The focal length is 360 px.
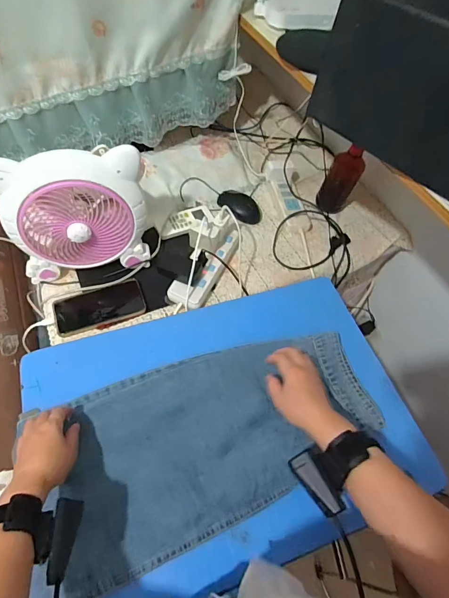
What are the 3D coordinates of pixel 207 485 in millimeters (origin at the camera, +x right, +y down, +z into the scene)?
(-25, 255, 520)

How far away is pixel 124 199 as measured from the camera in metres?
0.596

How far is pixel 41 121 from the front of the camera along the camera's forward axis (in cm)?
67.4

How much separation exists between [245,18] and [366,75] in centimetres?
38.2

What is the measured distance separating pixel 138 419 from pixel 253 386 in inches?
7.26

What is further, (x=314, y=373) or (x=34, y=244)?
(x=34, y=244)

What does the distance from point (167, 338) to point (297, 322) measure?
0.249 metres

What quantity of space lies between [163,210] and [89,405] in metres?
0.427

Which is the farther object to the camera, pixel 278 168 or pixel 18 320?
pixel 18 320

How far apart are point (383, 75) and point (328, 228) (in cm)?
41.7

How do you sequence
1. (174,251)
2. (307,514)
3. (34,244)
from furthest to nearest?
(174,251), (34,244), (307,514)

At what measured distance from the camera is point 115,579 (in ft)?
1.537

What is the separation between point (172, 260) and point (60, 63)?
419 millimetres

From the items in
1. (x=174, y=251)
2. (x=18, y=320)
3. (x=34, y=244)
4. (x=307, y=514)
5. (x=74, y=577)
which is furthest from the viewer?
(x=18, y=320)

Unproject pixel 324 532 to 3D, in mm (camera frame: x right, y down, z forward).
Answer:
(129, 304, 506)

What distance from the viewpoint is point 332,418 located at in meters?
0.477

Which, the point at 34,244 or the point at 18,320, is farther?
the point at 18,320

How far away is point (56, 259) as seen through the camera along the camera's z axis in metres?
0.648

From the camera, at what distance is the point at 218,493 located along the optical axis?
0.516 meters

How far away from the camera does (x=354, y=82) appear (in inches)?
17.92

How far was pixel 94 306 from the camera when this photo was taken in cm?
83.0

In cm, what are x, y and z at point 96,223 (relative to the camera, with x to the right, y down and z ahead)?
(-22.3, -13.2, 60.7)

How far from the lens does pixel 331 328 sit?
68.8cm
